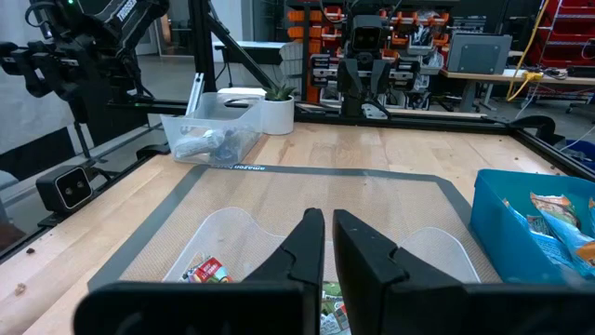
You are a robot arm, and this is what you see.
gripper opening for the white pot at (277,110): 70 millimeters
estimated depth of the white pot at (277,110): 642 millimeters
